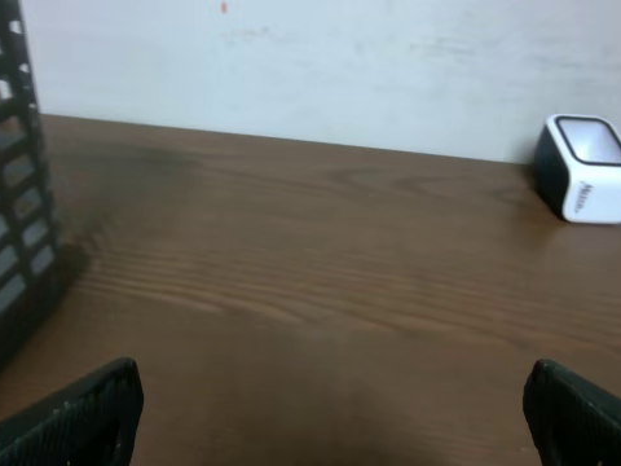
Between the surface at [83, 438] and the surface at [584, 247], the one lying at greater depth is the surface at [584, 247].
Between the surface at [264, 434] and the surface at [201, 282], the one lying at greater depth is the surface at [201, 282].
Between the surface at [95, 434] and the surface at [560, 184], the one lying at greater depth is the surface at [560, 184].
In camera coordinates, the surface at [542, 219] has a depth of 45.7 cm.
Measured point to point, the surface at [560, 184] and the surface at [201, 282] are 39.3 cm apart.
